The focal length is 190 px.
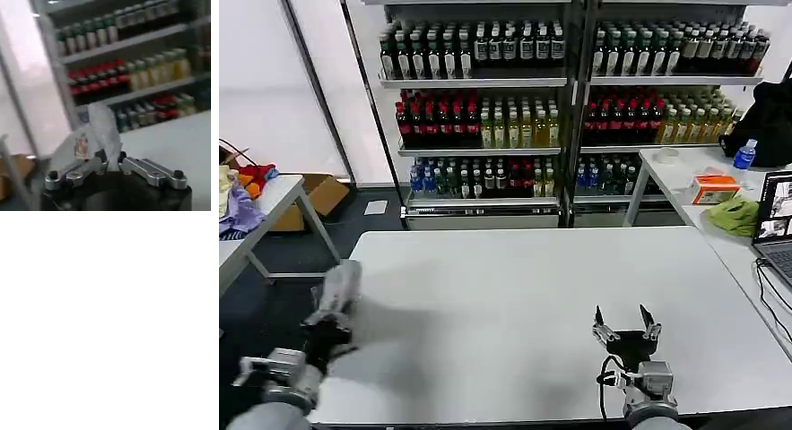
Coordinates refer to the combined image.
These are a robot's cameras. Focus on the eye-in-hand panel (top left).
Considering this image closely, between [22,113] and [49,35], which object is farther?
[22,113]

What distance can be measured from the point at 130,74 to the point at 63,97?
49.9cm

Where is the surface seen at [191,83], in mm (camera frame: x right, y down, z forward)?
(632, -162, 1412)

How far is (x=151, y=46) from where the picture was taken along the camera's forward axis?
5.380 ft

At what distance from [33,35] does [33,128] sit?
3.196 ft

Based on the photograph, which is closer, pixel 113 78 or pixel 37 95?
pixel 113 78

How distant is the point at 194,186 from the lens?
352mm

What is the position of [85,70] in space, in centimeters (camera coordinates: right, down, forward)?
(-15.2, -26.2, 143.5)

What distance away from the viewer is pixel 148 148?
0.511 metres

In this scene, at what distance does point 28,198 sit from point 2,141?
398 mm

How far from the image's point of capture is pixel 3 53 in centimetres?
185.3

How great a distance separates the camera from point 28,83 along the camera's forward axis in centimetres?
194.0

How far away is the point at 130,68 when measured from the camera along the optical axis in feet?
4.432

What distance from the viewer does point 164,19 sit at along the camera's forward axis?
1312mm

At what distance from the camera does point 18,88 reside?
1.948 meters

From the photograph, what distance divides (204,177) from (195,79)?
3.655 ft

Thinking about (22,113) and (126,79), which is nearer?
(126,79)

